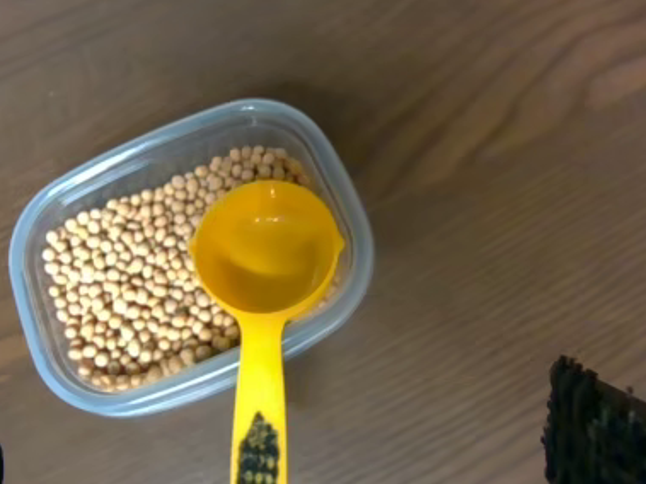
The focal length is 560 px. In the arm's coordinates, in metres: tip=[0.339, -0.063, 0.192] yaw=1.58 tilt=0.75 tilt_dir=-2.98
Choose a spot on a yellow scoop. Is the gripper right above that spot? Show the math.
Yellow scoop: at (266, 244)
Going straight down, the gripper lands at: (308, 427)
Error right in the image ~ -0.015 m
Error up in the image ~ 0.082 m
Image right, in the arm's axes = (cos(yaw), sin(yaw)) = (cos(1.58), sin(1.58)) = (-0.009, 1.000)
Image up, in the arm's axes = (-sin(yaw), cos(yaw)) = (-1.000, -0.009)
Move = error right * image right + error up * image up = -0.015 * (-0.009, 1.000) + 0.082 * (-1.000, -0.009) = (-0.082, -0.016) m
Target = tip + move = (0.339, -0.063) + (-0.082, -0.016) = (0.257, -0.079) m
Distance to move = sqrt((-0.082)**2 + (-0.016)**2) = 0.084 m
Lined up (within 0.02 m)? 0.084 >= 0.02, so no
